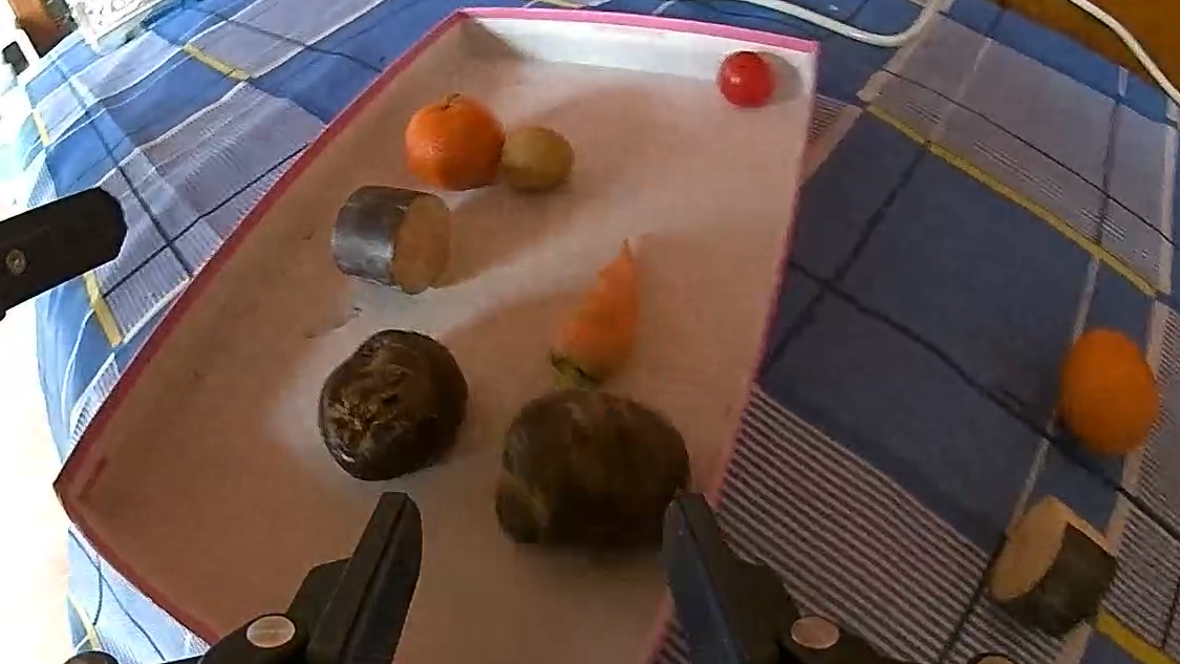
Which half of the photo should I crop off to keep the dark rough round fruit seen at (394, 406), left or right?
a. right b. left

a

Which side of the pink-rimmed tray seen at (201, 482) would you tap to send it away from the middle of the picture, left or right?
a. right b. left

a

